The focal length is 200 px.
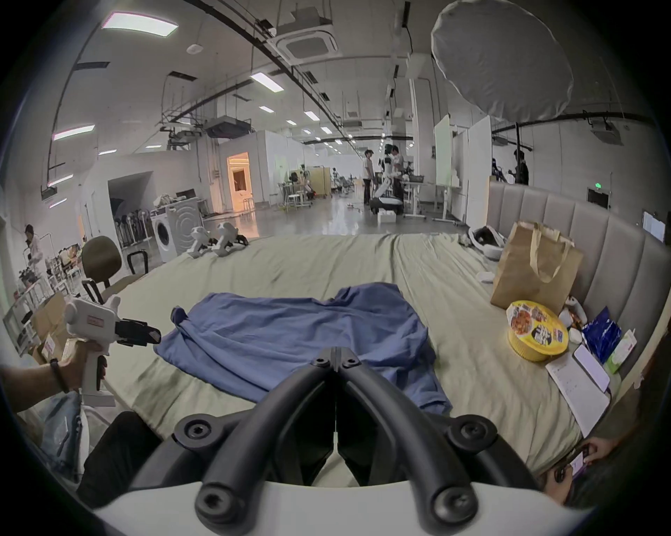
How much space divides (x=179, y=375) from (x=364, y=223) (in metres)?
3.61

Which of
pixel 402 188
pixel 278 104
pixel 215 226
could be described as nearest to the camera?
pixel 402 188

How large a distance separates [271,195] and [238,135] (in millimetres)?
2870

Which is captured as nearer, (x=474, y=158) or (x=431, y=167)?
(x=474, y=158)

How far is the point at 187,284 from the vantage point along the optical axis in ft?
2.24

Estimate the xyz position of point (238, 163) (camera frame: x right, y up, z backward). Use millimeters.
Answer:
(-3779, 4100, -6441)

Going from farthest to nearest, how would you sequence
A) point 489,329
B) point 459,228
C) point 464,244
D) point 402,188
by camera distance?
point 402,188 → point 459,228 → point 464,244 → point 489,329

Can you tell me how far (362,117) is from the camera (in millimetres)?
6116

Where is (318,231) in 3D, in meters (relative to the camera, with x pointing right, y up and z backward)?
(-0.290, 0.635, -3.367)

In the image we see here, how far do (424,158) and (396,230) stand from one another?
3.60m

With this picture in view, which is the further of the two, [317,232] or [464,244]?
[317,232]

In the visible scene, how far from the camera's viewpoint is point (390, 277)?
63.2cm

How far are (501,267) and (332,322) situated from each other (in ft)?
1.54

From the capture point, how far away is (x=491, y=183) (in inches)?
32.65

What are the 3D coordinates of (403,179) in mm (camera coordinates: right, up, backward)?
(1438, 1890, -3780)

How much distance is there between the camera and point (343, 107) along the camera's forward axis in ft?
19.83

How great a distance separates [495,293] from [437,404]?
0.37m

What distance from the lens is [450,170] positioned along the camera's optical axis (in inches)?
119.94

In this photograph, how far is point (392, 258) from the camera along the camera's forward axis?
777 millimetres

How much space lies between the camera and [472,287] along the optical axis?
535mm

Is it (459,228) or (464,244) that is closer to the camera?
(464,244)

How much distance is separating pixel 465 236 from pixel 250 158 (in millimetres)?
7699

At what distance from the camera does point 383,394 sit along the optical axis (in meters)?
0.07
